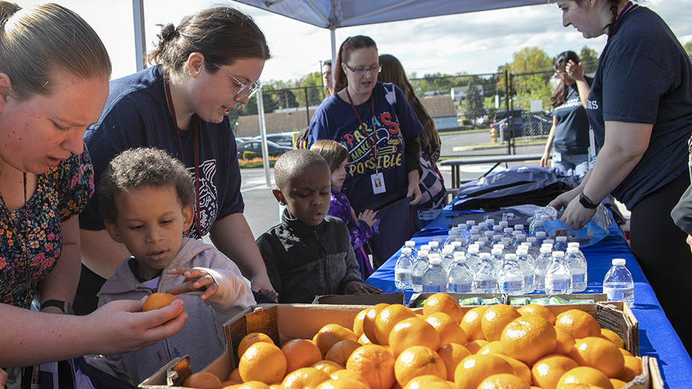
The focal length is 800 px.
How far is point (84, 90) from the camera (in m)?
1.170
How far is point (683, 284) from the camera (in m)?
1.871
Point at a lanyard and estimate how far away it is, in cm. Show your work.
Position in the image: (195, 155)
Edge pixels: (164, 73), (202, 236)
Apparent size = √((202 - 164)² + (236 - 73)²) = 167 px
Physical size ≈ 34.5 cm
Distance = focal length × physical size / apparent size = 800 × 34.5 / 167 = 165.3 cm
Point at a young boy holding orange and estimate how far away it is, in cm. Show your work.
Position in the image: (164, 261)
Edge pixels: (134, 148), (195, 370)
Apparent size = √((195 - 134)² + (370 - 148)²) = 230 px
Physical size ≈ 40.4 cm
Distance = focal length × physical size / apparent size = 800 × 40.4 / 230 = 140.5 cm
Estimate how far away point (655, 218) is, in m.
1.918
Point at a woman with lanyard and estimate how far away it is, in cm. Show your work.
Position in the image: (186, 133)
Edge pixels: (90, 310), (221, 7)
Apparent size = √((221 - 90)² + (310 - 7)²) = 330 px
Physical size ≈ 65.0 cm
Distance = focal length × physical size / apparent size = 800 × 65.0 / 330 = 157.6 cm
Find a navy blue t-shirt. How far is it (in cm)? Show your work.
Position in the image: (158, 129)
Edge pixels: (104, 107), (242, 197)
Apparent size = √((242 - 104)² + (197 - 107)²) = 165 px
Physical size ≈ 32.5 cm
Distance = focal length × physical size / apparent size = 800 × 32.5 / 165 = 157.6 cm
